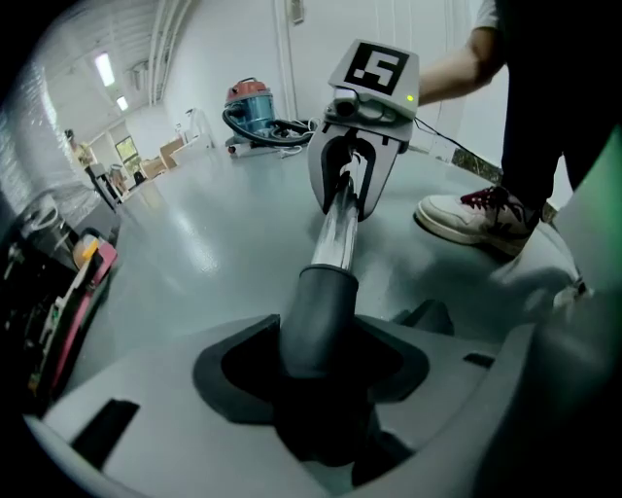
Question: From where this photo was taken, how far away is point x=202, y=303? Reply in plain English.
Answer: It's 174 mm away.

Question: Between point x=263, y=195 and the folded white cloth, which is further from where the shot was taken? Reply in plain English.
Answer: I can't tell, because I don't see any folded white cloth.

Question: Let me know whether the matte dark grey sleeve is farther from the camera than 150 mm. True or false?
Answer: false

